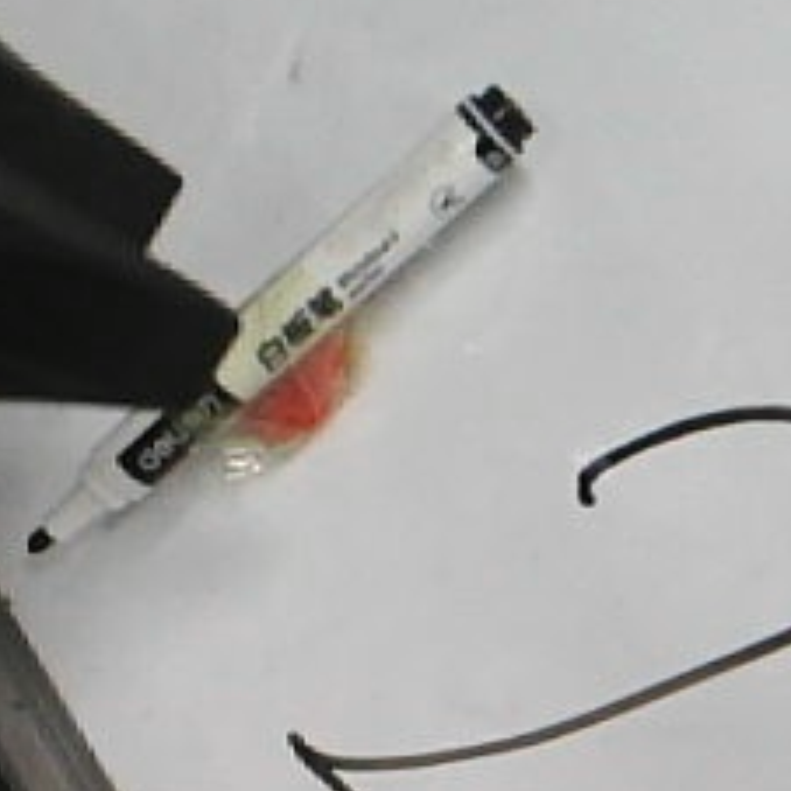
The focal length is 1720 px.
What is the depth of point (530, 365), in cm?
33.7
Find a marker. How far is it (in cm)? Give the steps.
Pixel: (467, 155)
Edges: (39, 551), (516, 108)
Size in the image = sqrt((516 - 39)**2 + (551 - 108)**2) = 651 px
Physical size ~ 13.4 cm
Distance from the camera = focal length * physical size / size in the image = 1720 * 13.4 / 651 = 35.4 cm
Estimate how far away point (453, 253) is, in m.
0.352
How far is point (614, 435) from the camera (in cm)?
32.4
